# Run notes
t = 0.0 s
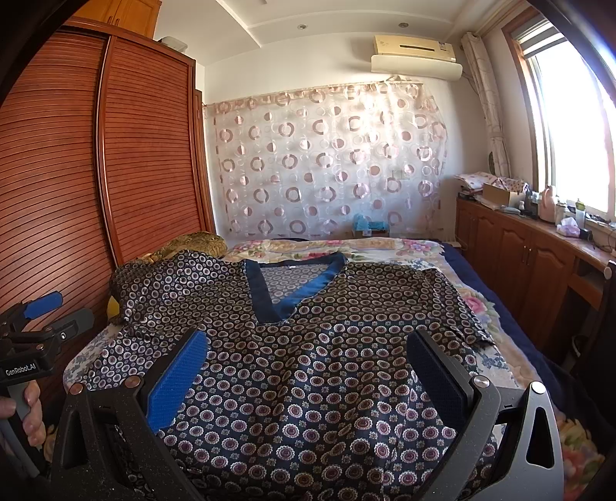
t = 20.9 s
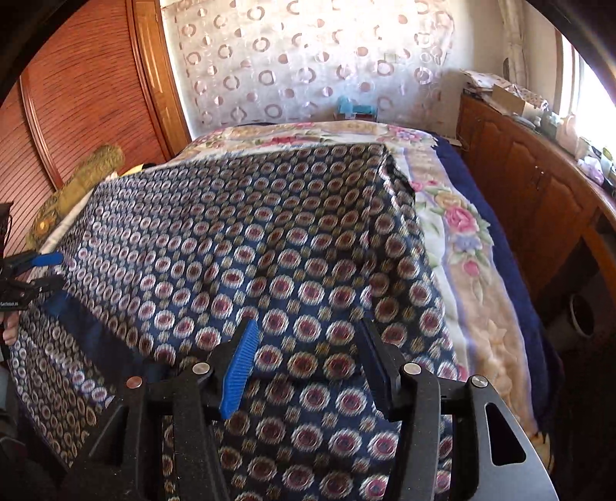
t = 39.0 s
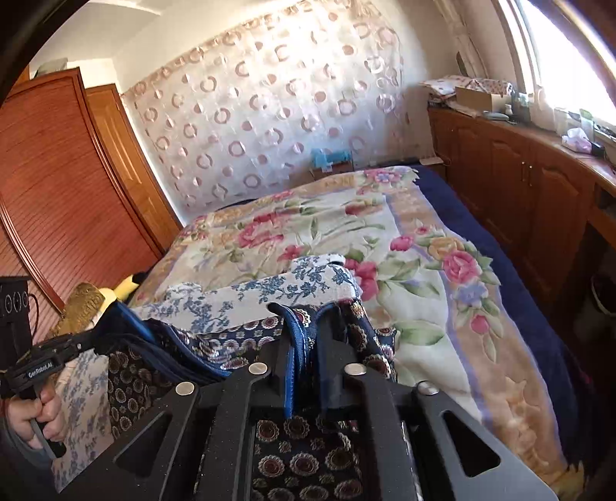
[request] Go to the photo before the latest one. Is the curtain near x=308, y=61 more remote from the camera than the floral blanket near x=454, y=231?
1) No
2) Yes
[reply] 2)
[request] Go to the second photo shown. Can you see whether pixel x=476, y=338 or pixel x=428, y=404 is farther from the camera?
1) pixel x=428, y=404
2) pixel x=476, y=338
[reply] 2)
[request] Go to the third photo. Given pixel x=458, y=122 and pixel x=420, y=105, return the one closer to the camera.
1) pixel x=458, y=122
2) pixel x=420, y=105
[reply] 1)
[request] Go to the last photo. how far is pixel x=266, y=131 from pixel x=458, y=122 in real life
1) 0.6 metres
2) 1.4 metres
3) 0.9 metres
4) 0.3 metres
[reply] 2)
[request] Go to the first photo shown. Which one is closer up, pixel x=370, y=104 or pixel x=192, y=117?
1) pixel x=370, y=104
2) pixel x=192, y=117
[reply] 2)
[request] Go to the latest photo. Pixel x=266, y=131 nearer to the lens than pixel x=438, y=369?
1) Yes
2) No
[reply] 2)
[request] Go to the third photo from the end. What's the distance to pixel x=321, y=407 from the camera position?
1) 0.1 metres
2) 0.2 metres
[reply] 2)
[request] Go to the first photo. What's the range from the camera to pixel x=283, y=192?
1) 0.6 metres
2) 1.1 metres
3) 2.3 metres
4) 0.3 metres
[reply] 3)
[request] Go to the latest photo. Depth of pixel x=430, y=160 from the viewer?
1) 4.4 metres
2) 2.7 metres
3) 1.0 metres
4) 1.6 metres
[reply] 4)
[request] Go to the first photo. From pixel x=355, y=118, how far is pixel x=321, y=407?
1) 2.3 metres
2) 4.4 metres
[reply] 1)
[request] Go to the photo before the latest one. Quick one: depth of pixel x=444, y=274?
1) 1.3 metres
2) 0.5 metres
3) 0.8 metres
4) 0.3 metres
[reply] 2)
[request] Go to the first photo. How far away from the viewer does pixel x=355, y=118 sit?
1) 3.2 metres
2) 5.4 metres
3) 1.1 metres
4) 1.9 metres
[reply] 4)
